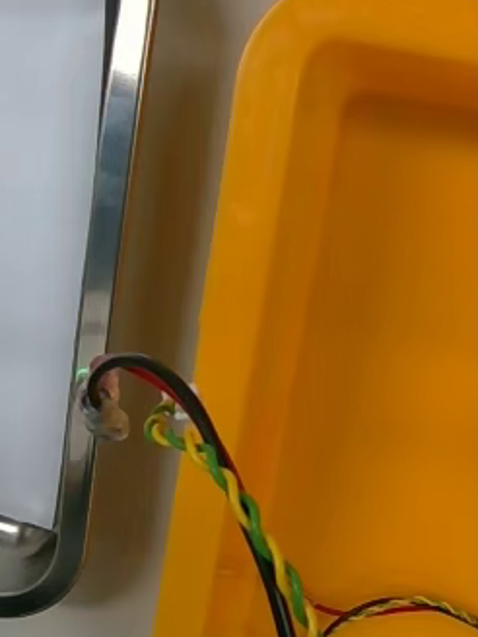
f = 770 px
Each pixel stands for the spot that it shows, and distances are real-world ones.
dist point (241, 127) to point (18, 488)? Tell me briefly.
distance from point (241, 127) to point (18, 488) is roughly 7.2 inches

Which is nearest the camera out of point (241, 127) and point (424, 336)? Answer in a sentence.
In the comparison between point (241, 127) and point (424, 336), the closer to the camera is point (241, 127).

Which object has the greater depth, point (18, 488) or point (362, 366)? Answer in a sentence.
Between point (18, 488) and point (362, 366), the object deeper in the scene is point (18, 488).

